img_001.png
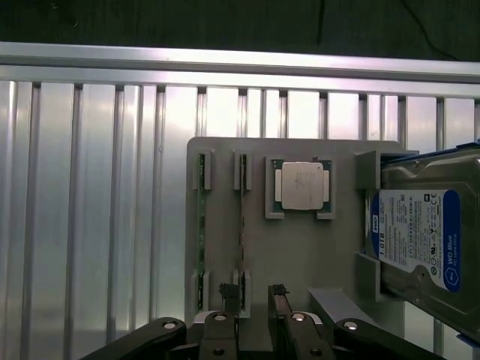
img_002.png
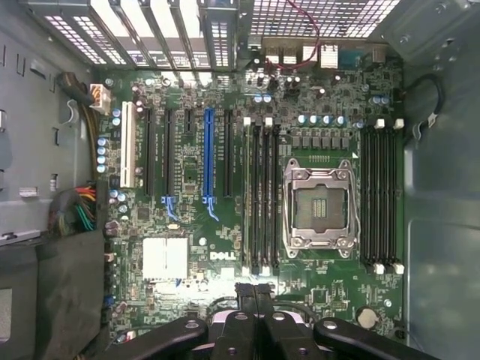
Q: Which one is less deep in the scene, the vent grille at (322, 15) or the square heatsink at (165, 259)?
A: the vent grille
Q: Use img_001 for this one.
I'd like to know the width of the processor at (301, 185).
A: 49 mm
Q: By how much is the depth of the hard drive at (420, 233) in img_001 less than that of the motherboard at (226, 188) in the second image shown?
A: 113 mm
